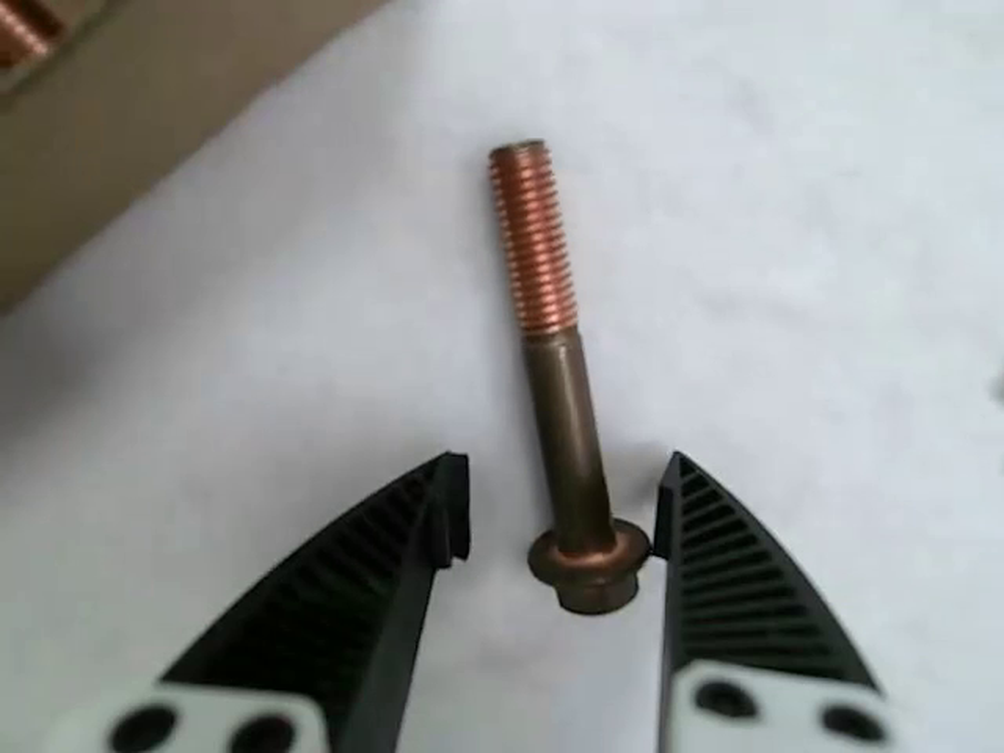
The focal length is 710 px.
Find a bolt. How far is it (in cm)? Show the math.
Location: (552, 361)
Edges: (547, 147), (595, 614)
Span in pixels = √((595 - 547)² + (614 - 147)²) = 469 px
Actual span ≈ 7.9 cm
Distance from the camera = focal length · actual span / span in pixels = 710 · 7.9 / 469 = 12.0 cm
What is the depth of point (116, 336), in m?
0.125
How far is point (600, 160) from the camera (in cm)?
11.3
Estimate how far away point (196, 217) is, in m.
0.118
